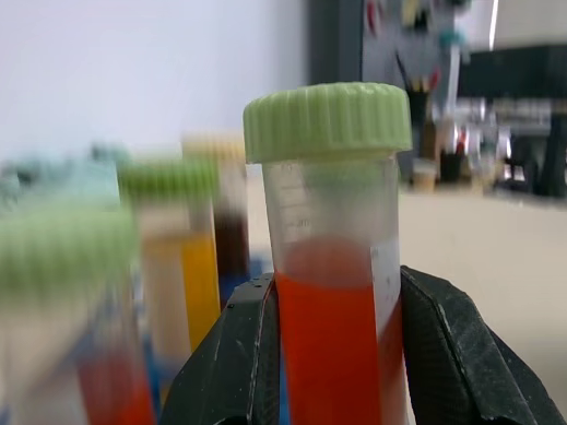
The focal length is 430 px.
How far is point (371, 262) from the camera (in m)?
0.08
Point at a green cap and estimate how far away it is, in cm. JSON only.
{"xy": [337, 120], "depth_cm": 7.2}
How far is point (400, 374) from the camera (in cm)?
8.8
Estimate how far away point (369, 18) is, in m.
1.02
